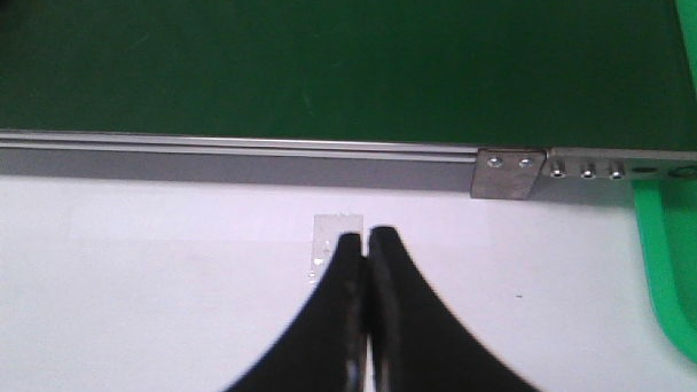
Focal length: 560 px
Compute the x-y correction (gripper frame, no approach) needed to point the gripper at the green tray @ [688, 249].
Right 17.8cm, down 10.9cm.
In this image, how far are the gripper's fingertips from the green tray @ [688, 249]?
27.4cm.
